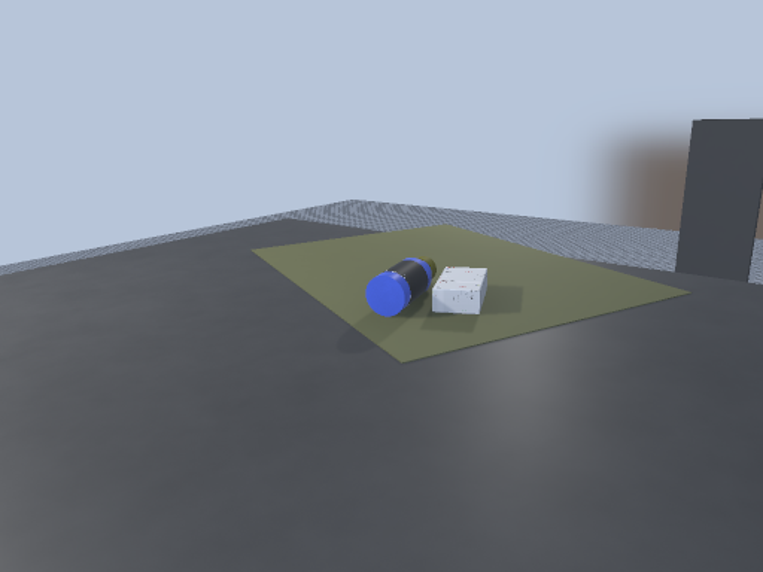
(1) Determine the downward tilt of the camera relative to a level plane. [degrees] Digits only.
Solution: 17
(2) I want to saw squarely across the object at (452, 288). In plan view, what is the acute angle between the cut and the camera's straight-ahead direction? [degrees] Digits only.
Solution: 75
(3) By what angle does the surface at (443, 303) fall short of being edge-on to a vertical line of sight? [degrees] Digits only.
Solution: 0
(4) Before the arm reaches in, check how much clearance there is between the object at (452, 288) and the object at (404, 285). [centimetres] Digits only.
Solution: 1.0
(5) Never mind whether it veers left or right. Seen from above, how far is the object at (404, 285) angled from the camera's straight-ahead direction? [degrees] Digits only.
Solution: 25
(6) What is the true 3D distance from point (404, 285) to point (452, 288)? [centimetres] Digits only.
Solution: 4.9
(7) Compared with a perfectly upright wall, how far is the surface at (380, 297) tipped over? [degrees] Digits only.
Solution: 0
